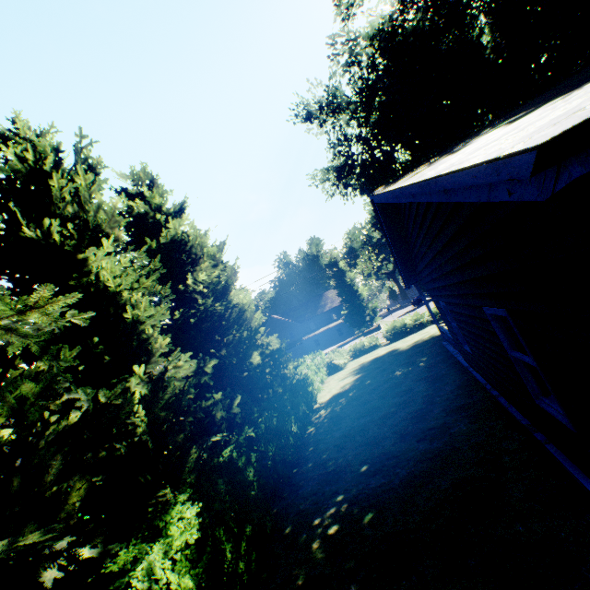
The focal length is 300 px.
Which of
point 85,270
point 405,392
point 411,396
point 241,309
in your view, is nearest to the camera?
point 85,270

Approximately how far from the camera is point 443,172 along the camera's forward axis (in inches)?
60.3

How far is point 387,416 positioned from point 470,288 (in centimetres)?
633

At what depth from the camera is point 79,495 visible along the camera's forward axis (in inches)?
129

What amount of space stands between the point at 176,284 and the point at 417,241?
9.79 m

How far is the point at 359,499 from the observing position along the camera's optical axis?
19.7ft

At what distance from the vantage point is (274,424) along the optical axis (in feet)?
31.7

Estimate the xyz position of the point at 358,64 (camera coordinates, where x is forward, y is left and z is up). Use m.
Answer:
(20.94, -4.48, 16.32)

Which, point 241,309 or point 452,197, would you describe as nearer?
point 452,197

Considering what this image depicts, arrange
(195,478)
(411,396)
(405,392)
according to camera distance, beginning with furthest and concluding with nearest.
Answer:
(405,392) > (411,396) > (195,478)

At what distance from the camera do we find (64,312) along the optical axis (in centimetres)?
746

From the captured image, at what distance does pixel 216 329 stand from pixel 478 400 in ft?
31.7

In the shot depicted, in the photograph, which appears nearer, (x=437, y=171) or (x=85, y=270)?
(x=437, y=171)

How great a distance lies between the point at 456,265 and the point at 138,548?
6.28 metres

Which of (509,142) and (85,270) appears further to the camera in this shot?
(85,270)

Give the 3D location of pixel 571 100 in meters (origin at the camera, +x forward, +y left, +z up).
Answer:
(1.41, -1.32, 0.93)

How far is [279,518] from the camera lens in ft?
21.8

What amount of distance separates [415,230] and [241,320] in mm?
11806

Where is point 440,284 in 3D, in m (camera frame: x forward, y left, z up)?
(7.56, -3.72, 0.27)

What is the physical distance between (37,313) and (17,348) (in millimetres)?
449

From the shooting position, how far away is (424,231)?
613 centimetres

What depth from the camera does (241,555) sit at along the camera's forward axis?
498 cm

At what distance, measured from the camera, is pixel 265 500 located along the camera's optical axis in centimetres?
726
